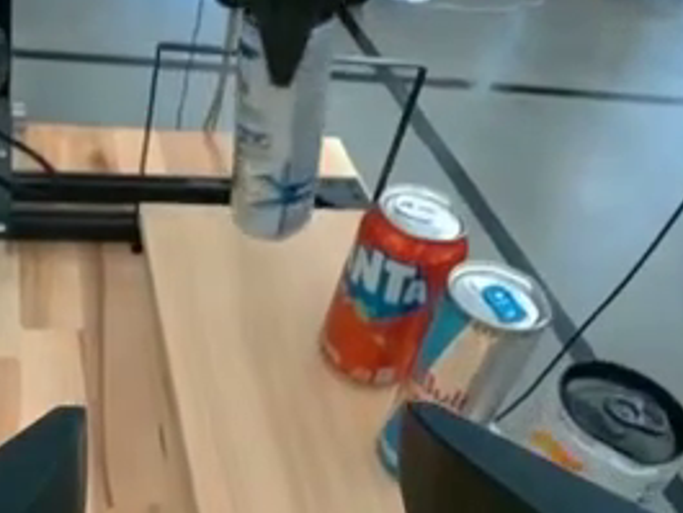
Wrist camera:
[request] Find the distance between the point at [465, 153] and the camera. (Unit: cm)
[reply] Estimated at 282.9 centimetres.
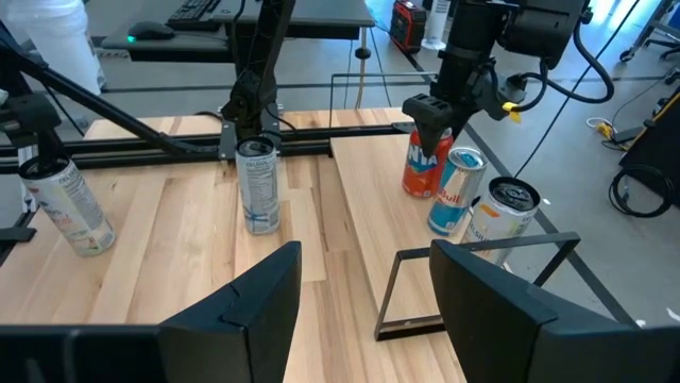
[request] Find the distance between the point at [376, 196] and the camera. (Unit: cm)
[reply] Estimated at 58.9 centimetres.
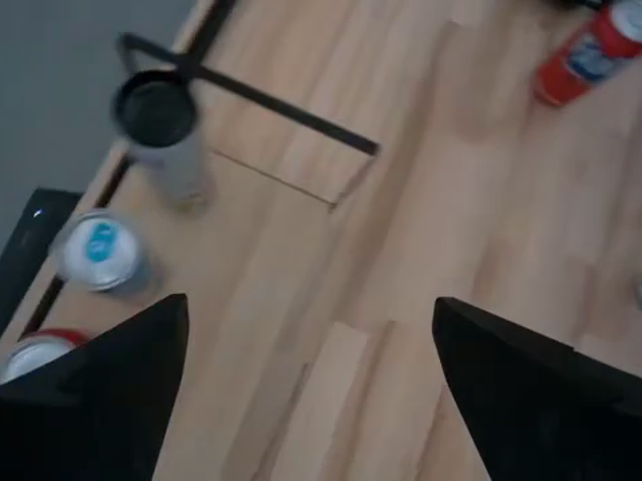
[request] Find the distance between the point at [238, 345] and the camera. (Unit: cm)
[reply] Estimated at 39.0 centimetres.
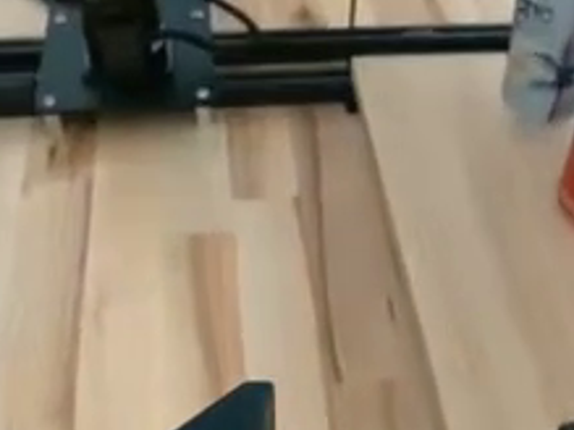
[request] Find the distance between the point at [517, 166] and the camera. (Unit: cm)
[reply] Estimated at 54.3 centimetres.
